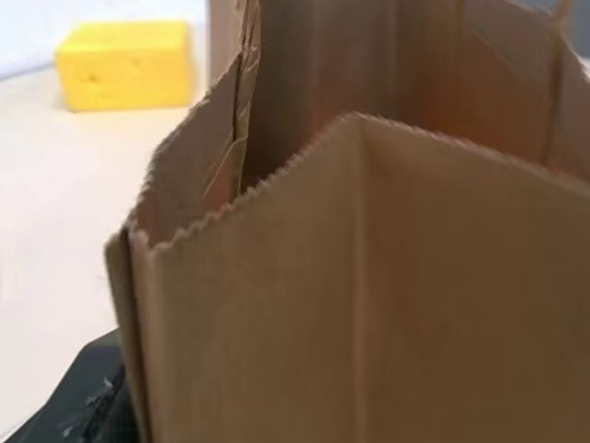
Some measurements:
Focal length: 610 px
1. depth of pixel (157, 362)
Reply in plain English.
From where the picture was taken, pixel (157, 362) is about 6.2 centimetres away.
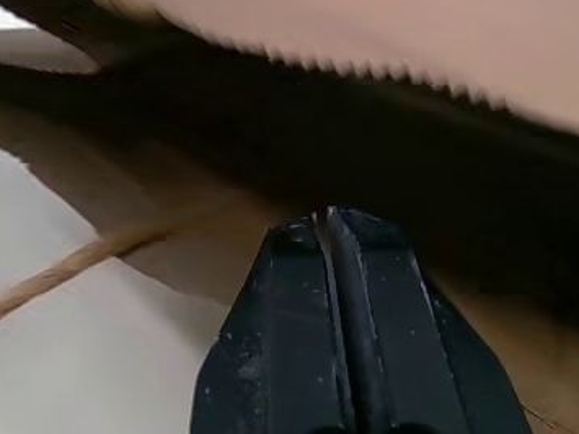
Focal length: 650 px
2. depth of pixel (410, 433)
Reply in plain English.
From where the picture was taken, pixel (410, 433) is about 6.0 centimetres away.
